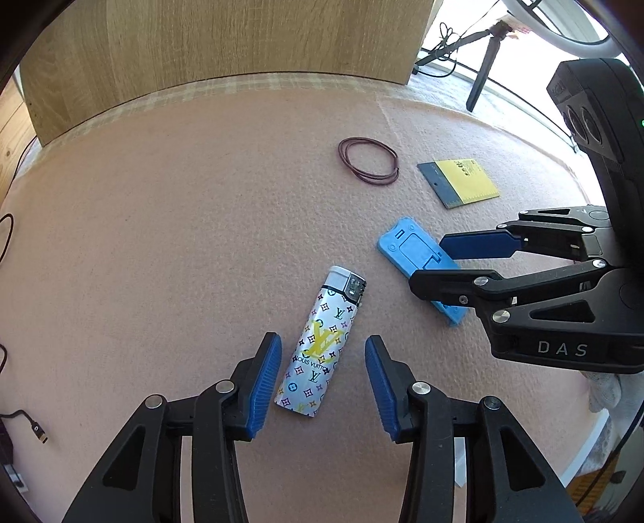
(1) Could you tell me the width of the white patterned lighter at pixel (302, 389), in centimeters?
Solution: 2.5
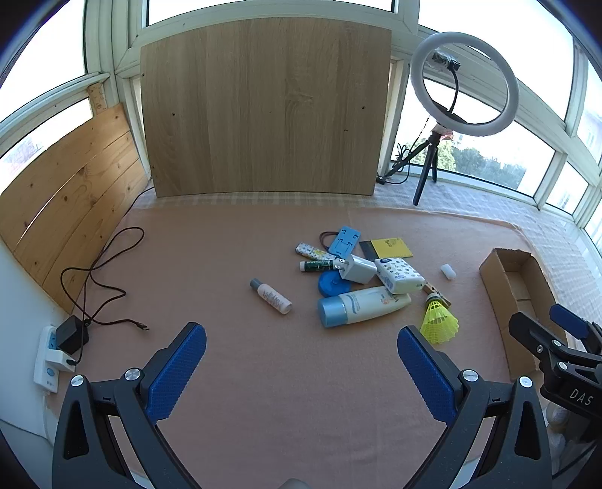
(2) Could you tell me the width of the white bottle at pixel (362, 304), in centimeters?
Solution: 4.7
